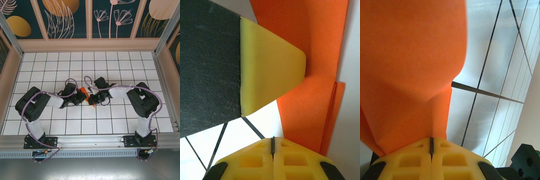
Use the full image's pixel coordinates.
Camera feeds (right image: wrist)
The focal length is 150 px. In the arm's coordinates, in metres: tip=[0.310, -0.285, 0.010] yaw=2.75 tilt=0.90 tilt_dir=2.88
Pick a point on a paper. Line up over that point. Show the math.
Paper: pixel (392, 67)
Spot straight below the gripper: (426, 142)
Offset right in the picture: about -0.023 m
Offset up in the picture: about 0.052 m
Picture right, in the arm's axes = (cos(yaw), sin(yaw)) = (cos(2.75), sin(2.75)) = (-0.924, 0.382)
Picture up, in the arm's axes = (-sin(yaw), cos(yaw)) = (-0.382, -0.924)
Move = offset right * picture right + offset up * picture up = -0.023 * (-0.924, 0.382) + 0.052 * (-0.382, -0.924) = (0.001, -0.057) m
Target = tip + move = (0.310, -0.285) + (0.001, -0.057) = (0.311, -0.342) m
Length of the move = sqrt(0.001^2 + (-0.057)^2) = 0.057 m
Lined up already (within 0.02 m)? 0.057 >= 0.02, so no
